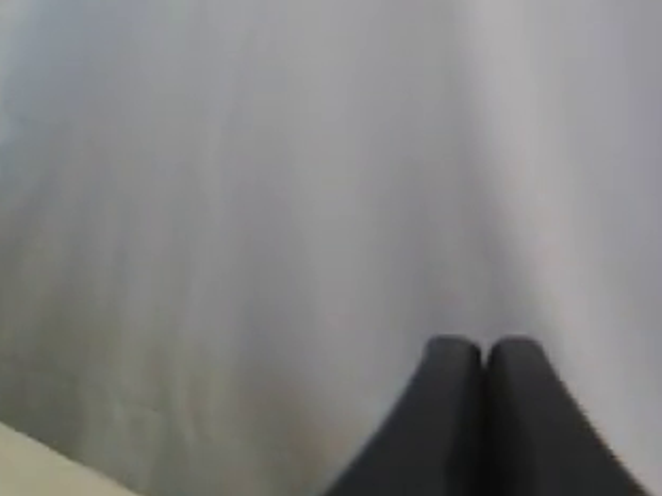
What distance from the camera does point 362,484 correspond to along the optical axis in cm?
8.6

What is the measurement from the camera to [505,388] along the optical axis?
0.338ft

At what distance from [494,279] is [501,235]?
0.155ft

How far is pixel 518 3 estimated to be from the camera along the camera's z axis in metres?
0.98

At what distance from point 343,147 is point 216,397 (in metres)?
0.32

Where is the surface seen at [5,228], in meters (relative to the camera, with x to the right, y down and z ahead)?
(-0.354, -0.024, 1.212)

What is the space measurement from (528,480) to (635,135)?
0.94 meters

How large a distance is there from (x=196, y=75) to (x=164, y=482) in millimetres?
458

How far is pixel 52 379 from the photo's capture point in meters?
1.25

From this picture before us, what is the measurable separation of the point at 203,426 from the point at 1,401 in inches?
9.56

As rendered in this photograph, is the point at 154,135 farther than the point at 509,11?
Yes

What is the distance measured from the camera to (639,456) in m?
1.05

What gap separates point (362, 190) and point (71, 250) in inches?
13.39

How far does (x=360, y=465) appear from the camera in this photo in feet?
0.29

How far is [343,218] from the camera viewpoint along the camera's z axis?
109.6 cm

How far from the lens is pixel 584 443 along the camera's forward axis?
93mm

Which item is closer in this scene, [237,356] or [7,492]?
[7,492]

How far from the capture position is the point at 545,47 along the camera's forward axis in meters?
0.98

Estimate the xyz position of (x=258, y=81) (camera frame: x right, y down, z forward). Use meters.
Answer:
(-0.074, -0.170, 1.081)

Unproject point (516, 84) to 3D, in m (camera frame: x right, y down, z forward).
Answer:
(0.179, -0.159, 0.998)

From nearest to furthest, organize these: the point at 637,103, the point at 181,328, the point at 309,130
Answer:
the point at 637,103, the point at 309,130, the point at 181,328

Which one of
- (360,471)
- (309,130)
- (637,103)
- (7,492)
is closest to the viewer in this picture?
(360,471)

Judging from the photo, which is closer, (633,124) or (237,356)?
(633,124)
